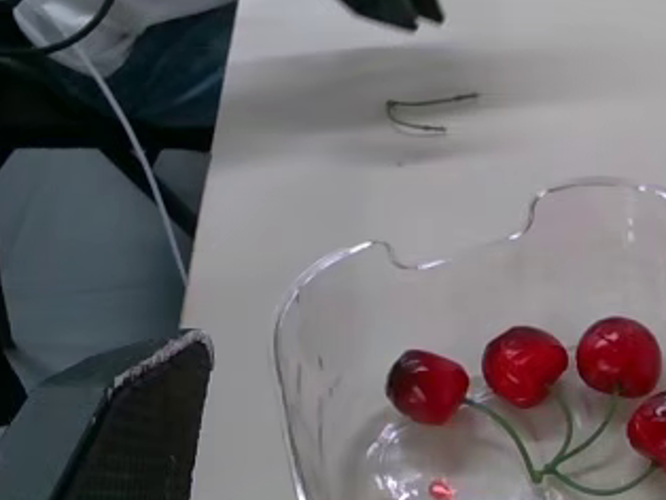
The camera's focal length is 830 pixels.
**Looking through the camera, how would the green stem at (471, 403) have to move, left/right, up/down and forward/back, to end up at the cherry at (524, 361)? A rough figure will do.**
right 2 centimeters, up 2 centimeters and back 1 centimeter

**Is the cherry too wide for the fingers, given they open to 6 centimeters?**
no

